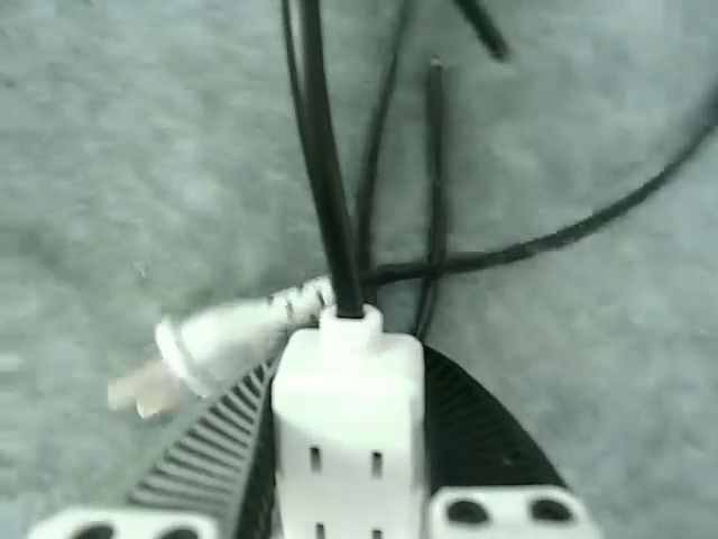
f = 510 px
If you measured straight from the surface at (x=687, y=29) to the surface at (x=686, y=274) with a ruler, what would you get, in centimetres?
5.5 cm.
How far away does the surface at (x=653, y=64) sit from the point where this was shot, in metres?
0.108 m.
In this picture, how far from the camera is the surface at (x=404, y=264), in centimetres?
12.3 cm.
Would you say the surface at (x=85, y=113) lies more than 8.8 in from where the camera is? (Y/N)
N.
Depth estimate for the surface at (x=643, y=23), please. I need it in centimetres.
10.5 cm.
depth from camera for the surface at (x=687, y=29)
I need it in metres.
0.105 m.
